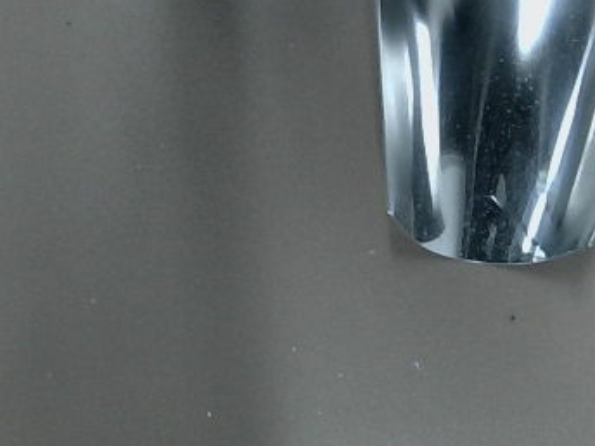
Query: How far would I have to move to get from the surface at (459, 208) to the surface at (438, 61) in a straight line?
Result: approx. 1.9 inches
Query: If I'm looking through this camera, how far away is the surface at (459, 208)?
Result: approx. 10.4 inches
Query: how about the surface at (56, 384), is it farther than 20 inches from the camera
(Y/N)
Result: N
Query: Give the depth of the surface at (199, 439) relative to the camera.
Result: approx. 11.3 inches
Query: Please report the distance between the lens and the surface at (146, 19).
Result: approx. 11.3 inches
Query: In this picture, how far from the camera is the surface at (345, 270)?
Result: approx. 11.1 inches
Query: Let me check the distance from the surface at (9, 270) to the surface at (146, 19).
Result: approx. 3.9 inches
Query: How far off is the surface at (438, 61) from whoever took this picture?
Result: approx. 10.1 inches
